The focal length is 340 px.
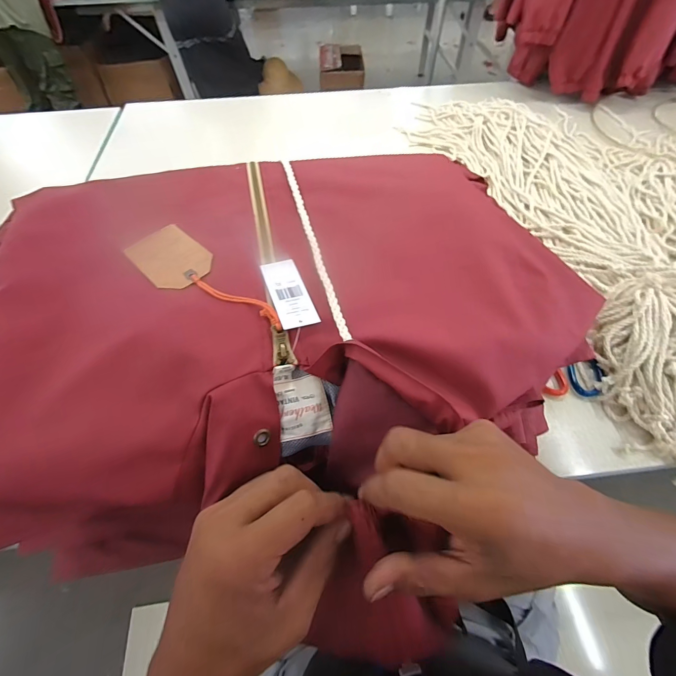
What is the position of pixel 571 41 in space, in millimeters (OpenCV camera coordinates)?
(623, -790, 916)

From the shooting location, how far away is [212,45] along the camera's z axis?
1.781 m

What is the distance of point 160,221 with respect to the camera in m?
0.371

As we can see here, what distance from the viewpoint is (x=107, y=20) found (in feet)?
6.436

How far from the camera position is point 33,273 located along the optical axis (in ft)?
1.054

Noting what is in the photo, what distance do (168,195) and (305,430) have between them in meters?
0.307

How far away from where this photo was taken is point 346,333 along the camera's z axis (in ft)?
0.916

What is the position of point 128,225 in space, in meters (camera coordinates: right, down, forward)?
(-0.225, -0.121, 0.369)

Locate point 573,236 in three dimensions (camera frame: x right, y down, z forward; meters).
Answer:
(0.441, -0.190, 0.643)

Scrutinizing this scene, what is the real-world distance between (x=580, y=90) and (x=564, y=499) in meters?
1.279

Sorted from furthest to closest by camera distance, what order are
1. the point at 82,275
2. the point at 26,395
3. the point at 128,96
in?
the point at 128,96 > the point at 82,275 > the point at 26,395

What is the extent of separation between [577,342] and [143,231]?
463 millimetres

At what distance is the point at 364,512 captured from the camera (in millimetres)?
210

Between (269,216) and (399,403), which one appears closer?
(399,403)

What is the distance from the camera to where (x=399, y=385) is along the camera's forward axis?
0.259 m

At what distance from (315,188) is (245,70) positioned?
2170 mm

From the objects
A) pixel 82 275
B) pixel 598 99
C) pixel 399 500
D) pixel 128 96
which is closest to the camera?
pixel 399 500

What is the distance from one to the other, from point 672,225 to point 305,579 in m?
0.924

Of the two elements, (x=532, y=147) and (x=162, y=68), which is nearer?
(x=532, y=147)

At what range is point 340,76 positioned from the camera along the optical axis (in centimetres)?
225.7

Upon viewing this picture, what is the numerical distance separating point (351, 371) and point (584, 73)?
122.5cm

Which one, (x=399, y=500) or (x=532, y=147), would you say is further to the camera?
(x=532, y=147)

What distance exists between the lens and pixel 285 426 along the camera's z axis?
0.277m
